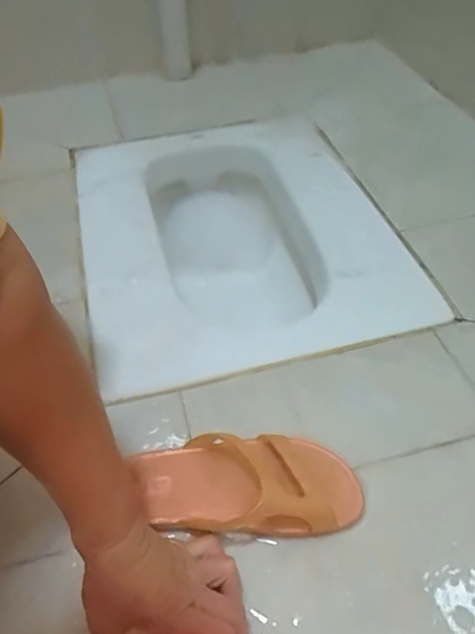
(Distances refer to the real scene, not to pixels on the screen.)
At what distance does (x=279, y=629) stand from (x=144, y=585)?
0.117 m

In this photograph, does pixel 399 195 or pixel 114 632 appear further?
pixel 399 195

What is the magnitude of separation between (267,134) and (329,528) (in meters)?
0.685

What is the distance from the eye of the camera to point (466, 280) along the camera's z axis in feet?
3.044

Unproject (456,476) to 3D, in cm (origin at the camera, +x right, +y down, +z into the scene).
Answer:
(20.9, 15.3, 47.3)

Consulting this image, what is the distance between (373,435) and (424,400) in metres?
0.067

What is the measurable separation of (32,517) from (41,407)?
0.199 metres

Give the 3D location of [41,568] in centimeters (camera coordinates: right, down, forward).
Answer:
(-17.2, 22.1, 43.4)

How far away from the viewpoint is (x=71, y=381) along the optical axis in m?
0.323

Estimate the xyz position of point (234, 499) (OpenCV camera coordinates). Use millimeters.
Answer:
(-2, 164, 444)

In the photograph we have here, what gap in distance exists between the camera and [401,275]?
0.654 m

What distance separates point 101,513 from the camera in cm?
34.0

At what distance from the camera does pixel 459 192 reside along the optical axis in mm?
1013

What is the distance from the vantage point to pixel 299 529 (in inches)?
16.77

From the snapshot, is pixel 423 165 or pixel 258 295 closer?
pixel 258 295

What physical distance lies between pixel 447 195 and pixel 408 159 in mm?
126

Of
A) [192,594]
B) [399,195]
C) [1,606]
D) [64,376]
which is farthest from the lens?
[399,195]

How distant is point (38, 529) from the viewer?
0.447 meters

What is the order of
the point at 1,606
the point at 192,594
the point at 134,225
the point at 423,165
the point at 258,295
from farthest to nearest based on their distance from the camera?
the point at 423,165 → the point at 258,295 → the point at 134,225 → the point at 1,606 → the point at 192,594

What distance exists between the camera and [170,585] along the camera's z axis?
0.358 meters

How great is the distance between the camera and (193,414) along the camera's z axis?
1.685ft

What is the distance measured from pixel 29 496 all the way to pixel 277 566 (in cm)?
23.5
